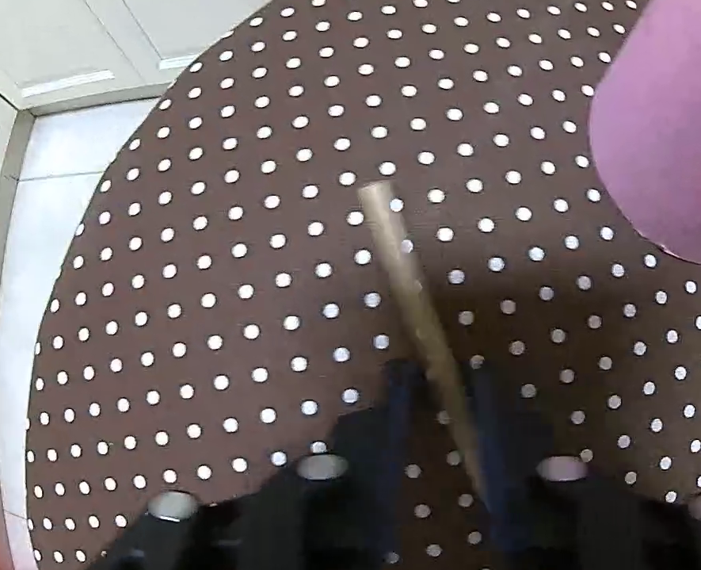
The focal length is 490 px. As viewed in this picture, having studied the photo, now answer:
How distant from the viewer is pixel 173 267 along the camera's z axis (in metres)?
0.131

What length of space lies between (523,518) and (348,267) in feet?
0.250

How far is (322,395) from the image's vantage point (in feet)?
0.391

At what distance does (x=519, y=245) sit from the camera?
119 millimetres

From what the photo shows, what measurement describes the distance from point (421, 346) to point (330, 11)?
108 millimetres

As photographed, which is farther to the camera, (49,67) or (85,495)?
(49,67)

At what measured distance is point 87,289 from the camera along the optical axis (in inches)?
5.24

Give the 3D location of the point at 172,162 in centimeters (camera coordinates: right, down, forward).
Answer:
(-5.4, -3.5, 13.7)

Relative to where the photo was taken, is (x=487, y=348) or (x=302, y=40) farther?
(x=302, y=40)

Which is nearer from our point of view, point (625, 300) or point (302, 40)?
point (625, 300)

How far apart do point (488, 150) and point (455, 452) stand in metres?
0.080

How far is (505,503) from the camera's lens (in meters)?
0.067

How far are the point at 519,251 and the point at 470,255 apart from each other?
0.042ft

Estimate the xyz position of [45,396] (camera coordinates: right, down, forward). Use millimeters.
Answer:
(-97, 35, 129)

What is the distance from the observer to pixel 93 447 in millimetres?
125

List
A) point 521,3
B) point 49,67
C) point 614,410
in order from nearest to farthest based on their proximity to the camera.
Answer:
point 614,410 < point 521,3 < point 49,67

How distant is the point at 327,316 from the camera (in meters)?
0.123

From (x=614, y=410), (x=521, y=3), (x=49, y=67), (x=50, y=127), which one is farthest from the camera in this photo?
(x=50, y=127)

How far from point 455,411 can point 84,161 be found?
1057 mm

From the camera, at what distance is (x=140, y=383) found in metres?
0.126

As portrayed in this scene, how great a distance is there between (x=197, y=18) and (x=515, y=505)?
78.4 centimetres

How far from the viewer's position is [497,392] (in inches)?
3.77

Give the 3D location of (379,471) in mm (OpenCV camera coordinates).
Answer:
(4, 32, 81)
